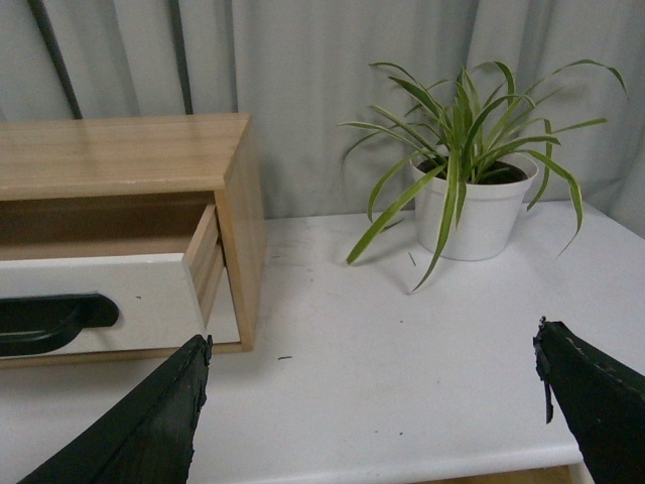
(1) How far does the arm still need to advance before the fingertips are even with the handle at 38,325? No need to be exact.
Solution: 11 centimeters
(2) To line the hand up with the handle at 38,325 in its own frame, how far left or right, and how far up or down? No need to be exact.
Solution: 19 centimeters to the left; 10 centimeters down
